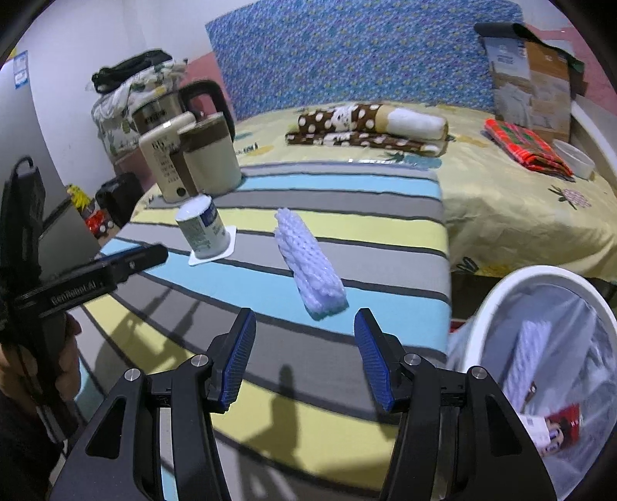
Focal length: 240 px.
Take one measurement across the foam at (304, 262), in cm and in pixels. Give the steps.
Actual size ≈ 3.4 cm
Endpoints: (289, 269), (324, 254)
Apparent size = sqrt((324 - 289)^2 + (269 - 254)^2) = 38 px
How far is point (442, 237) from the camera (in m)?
0.217
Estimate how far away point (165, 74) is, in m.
0.781
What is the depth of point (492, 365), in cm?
18.4
